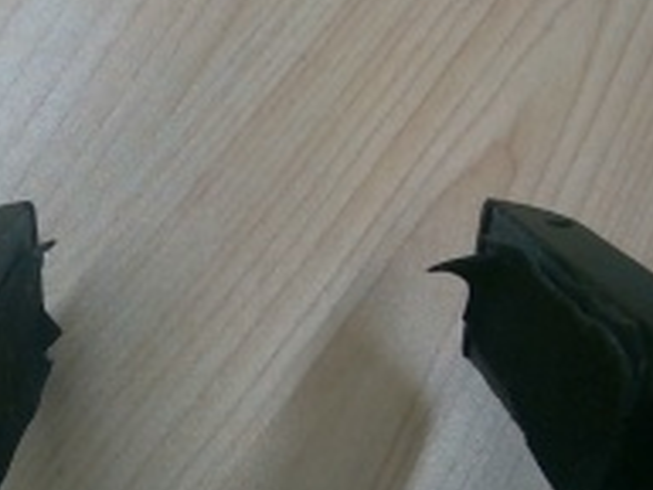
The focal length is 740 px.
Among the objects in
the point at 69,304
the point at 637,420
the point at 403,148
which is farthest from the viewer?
the point at 403,148

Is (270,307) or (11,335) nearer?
(11,335)

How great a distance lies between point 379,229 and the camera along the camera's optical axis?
0.411 feet

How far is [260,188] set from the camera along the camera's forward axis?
122 mm

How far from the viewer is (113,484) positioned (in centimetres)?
9.9

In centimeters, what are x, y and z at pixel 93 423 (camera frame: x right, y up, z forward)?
(-3.3, -2.6, 10.1)

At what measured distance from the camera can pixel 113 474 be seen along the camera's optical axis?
0.100 meters

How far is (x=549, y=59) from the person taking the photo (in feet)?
0.488

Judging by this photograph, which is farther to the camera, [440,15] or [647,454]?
[440,15]

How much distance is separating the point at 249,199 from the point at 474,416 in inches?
1.93

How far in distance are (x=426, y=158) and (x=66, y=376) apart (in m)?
0.071

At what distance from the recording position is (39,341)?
9.9 cm

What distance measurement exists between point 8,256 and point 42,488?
3.6 centimetres

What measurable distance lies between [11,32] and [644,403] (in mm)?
109

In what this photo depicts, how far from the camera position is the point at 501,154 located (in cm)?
13.7

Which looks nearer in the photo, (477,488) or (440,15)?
(477,488)

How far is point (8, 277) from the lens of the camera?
0.079m

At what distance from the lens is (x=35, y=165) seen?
114 mm

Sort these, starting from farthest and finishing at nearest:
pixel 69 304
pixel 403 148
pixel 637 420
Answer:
pixel 403 148 > pixel 69 304 > pixel 637 420

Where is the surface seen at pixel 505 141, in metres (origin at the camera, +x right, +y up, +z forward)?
(0.031, 0.018, 0.138)

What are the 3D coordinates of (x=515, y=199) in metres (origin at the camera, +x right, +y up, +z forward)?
(0.032, 0.008, 0.135)

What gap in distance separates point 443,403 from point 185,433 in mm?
40
